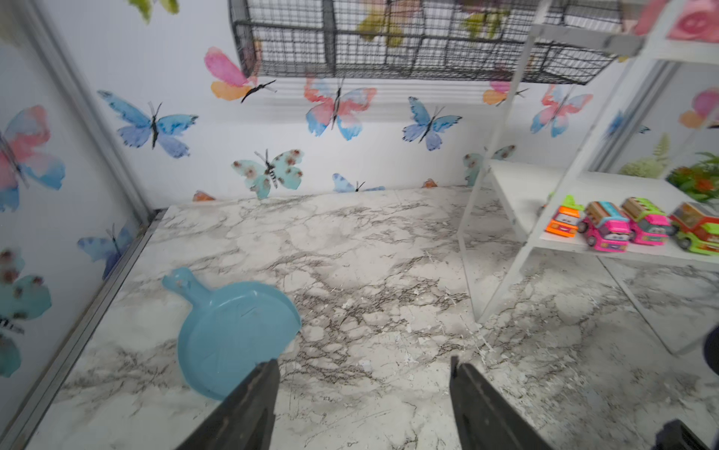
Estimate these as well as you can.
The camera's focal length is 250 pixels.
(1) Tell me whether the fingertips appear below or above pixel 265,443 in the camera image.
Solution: above
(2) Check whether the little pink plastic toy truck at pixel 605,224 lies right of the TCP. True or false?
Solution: true
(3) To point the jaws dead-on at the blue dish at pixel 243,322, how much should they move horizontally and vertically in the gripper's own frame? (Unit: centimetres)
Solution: 16.8 centimetres left; 18.2 centimetres down
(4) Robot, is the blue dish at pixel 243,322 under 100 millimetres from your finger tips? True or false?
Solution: false
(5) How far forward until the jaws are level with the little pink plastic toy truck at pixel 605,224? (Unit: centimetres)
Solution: 17.5 centimetres
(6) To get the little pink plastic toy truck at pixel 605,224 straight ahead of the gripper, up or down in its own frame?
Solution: down
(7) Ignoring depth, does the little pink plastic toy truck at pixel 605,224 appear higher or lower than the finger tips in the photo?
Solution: higher
